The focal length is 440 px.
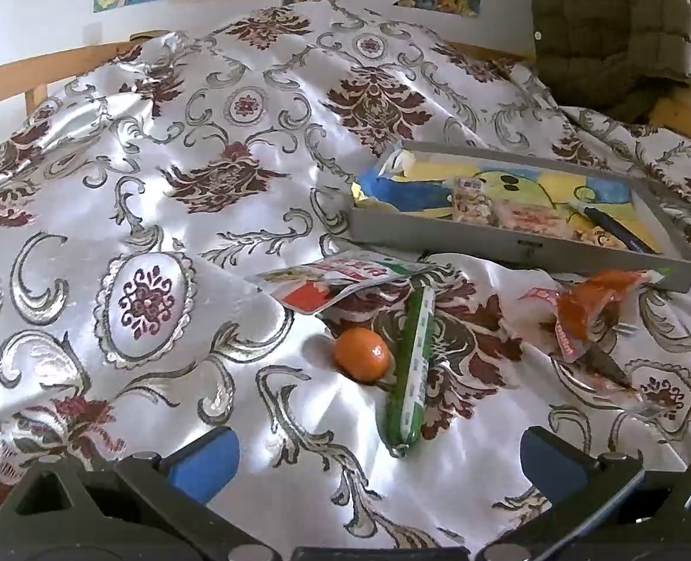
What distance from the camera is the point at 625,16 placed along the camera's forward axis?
619mm

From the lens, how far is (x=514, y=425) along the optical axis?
9.16 inches

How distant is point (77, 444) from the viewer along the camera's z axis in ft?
0.540

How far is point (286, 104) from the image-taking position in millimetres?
606

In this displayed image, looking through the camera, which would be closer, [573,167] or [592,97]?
[573,167]

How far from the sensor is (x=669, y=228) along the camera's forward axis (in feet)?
1.317

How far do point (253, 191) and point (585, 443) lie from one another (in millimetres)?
383

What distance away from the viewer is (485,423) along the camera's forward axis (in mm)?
234

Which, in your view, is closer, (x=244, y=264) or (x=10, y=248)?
(x=10, y=248)

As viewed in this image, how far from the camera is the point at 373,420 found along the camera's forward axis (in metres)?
0.226

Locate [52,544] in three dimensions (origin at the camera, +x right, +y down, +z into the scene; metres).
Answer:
(-0.050, 0.041, 0.050)

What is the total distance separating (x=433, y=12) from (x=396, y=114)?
659 mm

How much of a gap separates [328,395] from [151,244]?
0.186 m

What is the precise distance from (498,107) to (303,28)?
391 millimetres

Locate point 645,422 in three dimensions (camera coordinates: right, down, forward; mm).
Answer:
(190, 86, 218)

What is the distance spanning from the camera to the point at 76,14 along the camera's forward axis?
929 millimetres

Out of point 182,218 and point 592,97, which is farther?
point 592,97

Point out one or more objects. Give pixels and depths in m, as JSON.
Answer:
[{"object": "green sausage stick", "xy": [412, 367], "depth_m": 0.257}]
